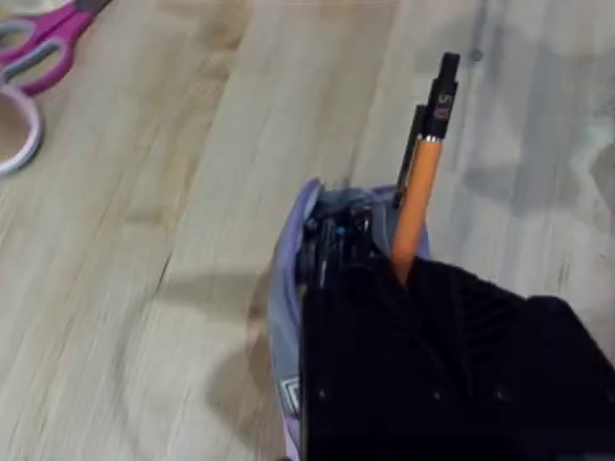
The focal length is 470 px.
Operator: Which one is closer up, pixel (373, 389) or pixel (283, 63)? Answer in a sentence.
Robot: Out of pixel (373, 389) and pixel (283, 63), closest to the camera is pixel (373, 389).
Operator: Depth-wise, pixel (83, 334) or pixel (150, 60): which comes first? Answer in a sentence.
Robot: Comparing how far pixel (83, 334) and pixel (150, 60) are from the camera, the nearer is pixel (83, 334).
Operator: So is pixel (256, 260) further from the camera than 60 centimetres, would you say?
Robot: no
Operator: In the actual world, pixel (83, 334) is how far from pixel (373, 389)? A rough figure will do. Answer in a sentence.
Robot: Taking depth into account, pixel (83, 334) and pixel (373, 389) are 32 centimetres apart.
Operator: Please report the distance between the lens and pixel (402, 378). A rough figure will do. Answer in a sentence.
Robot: The camera is separated from pixel (402, 378) by 13 centimetres.
